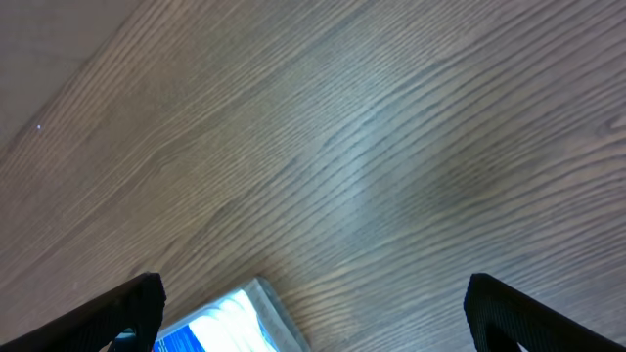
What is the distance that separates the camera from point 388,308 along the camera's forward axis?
0.326 metres

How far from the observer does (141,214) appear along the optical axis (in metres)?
0.404

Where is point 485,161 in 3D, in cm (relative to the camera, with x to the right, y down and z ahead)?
(15.8, -1.2, 28.5)

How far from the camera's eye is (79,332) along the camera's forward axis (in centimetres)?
6.2

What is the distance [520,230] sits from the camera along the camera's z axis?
283 millimetres

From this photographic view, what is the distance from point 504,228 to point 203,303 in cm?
34.4

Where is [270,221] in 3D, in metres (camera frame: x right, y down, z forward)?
(-0.044, 0.052, 0.353)

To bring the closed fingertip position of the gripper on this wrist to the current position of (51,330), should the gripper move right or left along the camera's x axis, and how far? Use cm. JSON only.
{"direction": "left", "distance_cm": 4.9}

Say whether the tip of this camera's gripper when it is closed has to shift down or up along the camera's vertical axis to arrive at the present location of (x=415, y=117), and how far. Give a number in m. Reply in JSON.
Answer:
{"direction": "up", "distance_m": 0.088}

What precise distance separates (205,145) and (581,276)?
38.8 cm

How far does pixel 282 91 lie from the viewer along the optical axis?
1.090 ft

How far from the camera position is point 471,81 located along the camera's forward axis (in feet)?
0.922

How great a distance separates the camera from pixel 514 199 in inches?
11.10

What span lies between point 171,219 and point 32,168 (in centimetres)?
24.2

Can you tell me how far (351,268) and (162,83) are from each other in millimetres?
302

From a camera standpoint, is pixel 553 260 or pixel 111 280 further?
pixel 111 280

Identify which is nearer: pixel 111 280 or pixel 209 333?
pixel 209 333

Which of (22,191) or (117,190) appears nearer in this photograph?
(117,190)

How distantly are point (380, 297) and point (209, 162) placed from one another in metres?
0.239

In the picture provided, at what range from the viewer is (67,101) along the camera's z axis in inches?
16.42

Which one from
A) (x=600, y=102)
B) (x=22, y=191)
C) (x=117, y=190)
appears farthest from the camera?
(x=22, y=191)

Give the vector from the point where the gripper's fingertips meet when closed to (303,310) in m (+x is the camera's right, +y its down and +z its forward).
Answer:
(-0.007, 0.117, 0.259)

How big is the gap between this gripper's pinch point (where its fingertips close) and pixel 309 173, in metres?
0.242

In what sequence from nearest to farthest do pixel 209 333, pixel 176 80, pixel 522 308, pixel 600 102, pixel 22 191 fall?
1. pixel 522 308
2. pixel 600 102
3. pixel 209 333
4. pixel 176 80
5. pixel 22 191

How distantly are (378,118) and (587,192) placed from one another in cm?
18.7

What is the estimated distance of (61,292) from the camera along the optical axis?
1.517 feet

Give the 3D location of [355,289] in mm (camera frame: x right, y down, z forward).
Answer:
(48, 121, 334)
